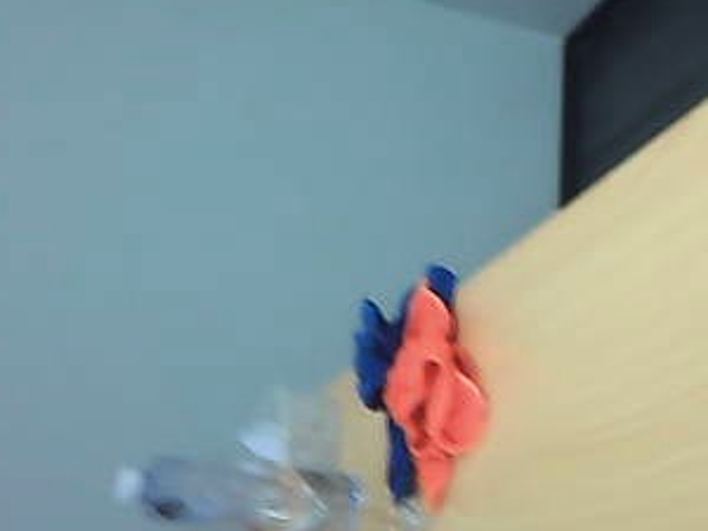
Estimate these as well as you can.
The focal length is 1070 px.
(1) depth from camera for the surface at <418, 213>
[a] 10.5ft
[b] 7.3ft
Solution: b
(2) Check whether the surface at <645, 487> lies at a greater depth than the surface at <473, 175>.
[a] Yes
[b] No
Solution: b
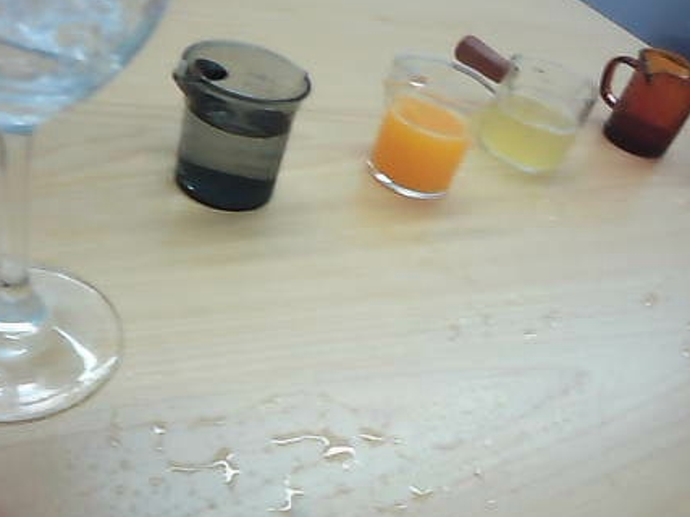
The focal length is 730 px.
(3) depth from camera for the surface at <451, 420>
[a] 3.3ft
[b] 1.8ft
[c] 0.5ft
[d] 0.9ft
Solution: d
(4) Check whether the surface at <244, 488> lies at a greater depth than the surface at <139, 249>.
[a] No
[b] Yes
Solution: a
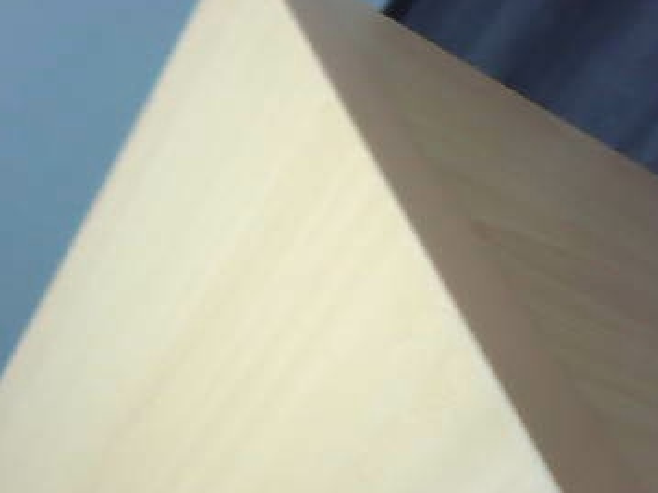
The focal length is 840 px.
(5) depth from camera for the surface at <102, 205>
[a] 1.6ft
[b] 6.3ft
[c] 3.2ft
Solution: a
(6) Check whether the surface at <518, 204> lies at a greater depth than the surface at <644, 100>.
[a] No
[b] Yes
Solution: a
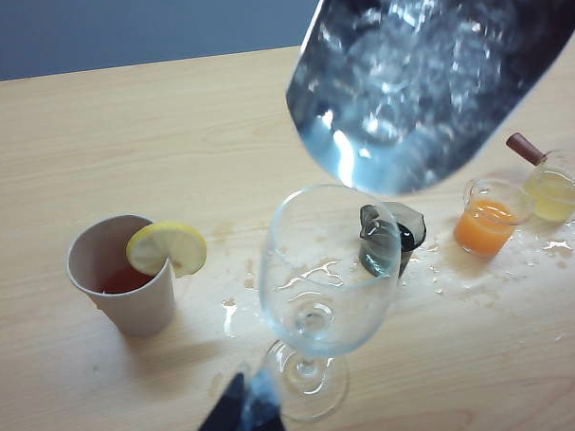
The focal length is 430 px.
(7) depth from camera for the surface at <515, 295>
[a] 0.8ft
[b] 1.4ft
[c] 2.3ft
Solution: b
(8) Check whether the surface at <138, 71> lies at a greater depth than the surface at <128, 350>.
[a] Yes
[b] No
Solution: a
